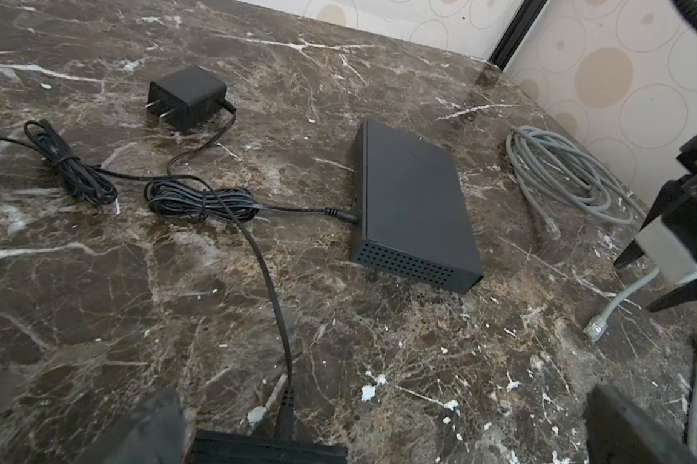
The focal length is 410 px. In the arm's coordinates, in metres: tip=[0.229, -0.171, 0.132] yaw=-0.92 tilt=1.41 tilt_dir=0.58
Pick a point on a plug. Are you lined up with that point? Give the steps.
Plug: at (594, 324)
Spot straight below the gripper: below the image
Error right in the image ≈ 0.260 m
Error up in the image ≈ 0.169 m
Image right, in the arm's axes = (cos(yaw), sin(yaw)) = (cos(-0.92), sin(-0.92)) = (0.606, -0.796)
Image up, in the arm's axes = (-sin(yaw), cos(yaw)) = (0.796, 0.606)
Move = error right × image right + error up × image up = 0.260 × (0.606, -0.796) + 0.169 × (0.796, 0.606) = (0.292, -0.105) m
New position = tip + move = (0.229, -0.171) + (0.292, -0.105) = (0.521, -0.276) m
Length of the move = √(0.292² + (-0.105)²) = 0.310 m
Lined up (within 0.02 m)? 0.310 ≥ 0.02, so no
